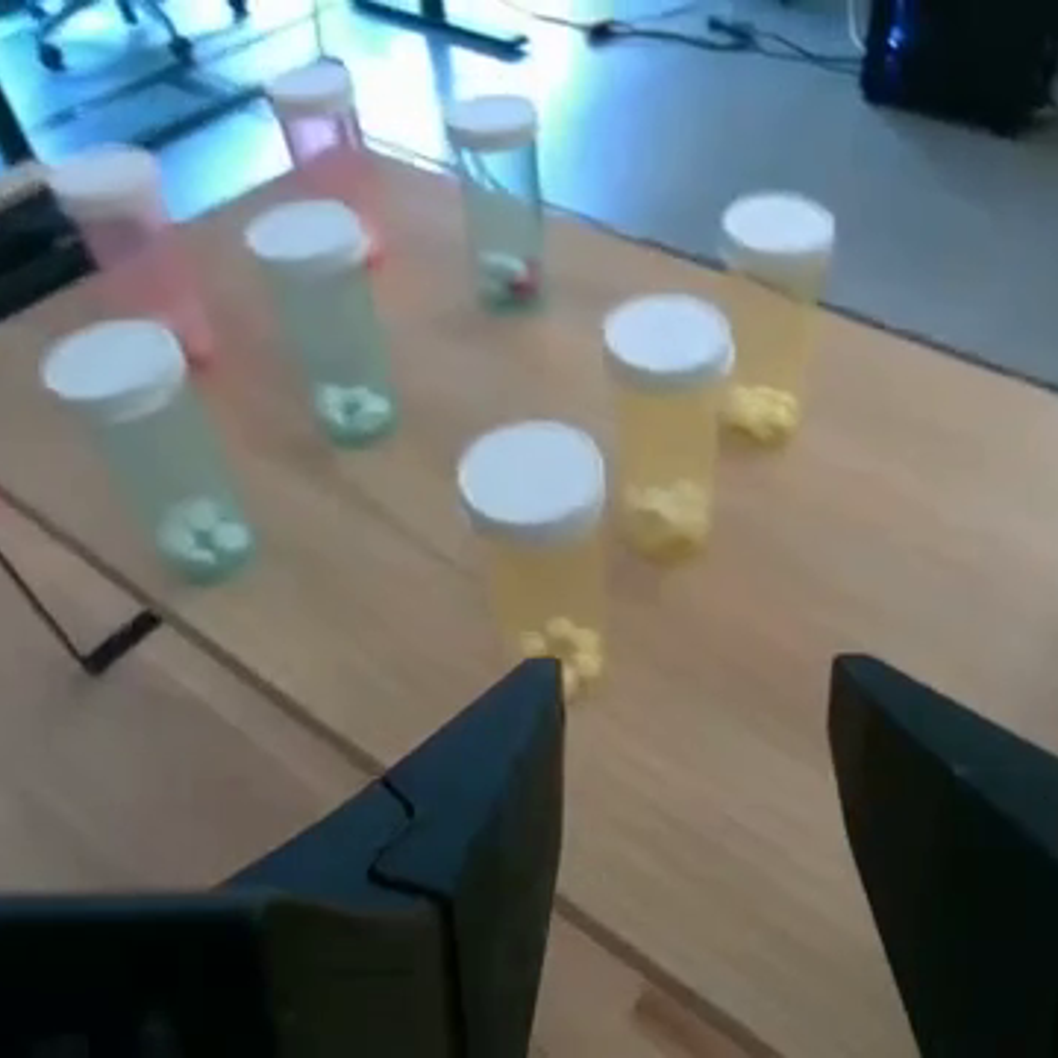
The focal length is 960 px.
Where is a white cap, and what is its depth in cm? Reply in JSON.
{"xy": [533, 483], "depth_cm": 16.9}
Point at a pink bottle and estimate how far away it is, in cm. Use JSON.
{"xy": [104, 180], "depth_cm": 24.9}
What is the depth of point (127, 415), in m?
0.194
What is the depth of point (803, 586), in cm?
23.3
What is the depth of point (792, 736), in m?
0.203
